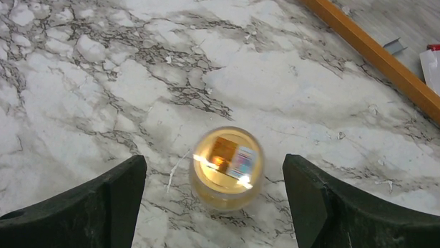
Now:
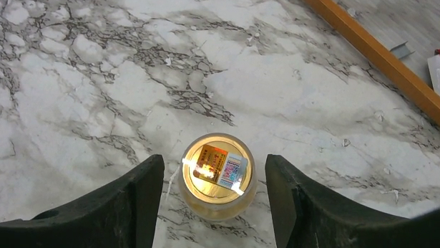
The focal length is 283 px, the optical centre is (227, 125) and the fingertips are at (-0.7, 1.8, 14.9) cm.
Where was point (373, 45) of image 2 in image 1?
[367, 41]
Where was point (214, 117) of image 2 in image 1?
[213, 112]
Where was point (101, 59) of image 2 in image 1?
[104, 58]
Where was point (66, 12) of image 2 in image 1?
[70, 13]
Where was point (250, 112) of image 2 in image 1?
[247, 107]
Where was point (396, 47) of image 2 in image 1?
[389, 43]
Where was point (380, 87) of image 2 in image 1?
[374, 81]
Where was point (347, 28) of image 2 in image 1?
[341, 25]
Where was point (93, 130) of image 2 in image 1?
[96, 125]
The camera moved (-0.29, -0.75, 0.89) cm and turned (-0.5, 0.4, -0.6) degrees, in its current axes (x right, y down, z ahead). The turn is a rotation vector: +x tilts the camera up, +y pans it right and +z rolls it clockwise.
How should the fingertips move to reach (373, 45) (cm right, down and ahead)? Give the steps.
In image 1: (367, 41)
Lens distortion: small
With the camera's turn undone = (367, 41) rotated by (0.5, -0.4, 0.6) degrees = (366, 40)
Parallax in x = 366 - 373 = -7 px, too small to triangulate
Estimated depth ≈ 25.4 cm
Right of the camera ≈ 13.3 cm
Down from the camera ≈ -7.2 cm
Offset = (right, down, depth) - fingertips = (13.3, -7.2, 25.4) - (-0.7, 1.8, 14.9) = (14.0, -9.0, 10.5) cm
Between the fingers? no
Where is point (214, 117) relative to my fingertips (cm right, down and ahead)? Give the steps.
In image 1: (213, 112)
Lens distortion: small
With the camera's turn undone = (213, 112) rotated by (0.5, -0.4, 0.6) degrees = (211, 109)
Parallax in y = 109 - 117 = -8 px, too small to triangulate
Estimated depth ≈ 25.7 cm
Right of the camera = (x - centre x) · depth / focal length = (214 - 227) · 25.7 / 283 = -1.2 cm
Down from the camera = (y - centre y) · depth / focal length = (117 - 125) · 25.7 / 283 = -0.7 cm
Offset = (right, down, depth) - fingertips = (-1.2, -0.7, 25.7) - (-0.7, 1.8, 14.9) = (-0.5, -2.5, 10.8) cm
Between the fingers? no
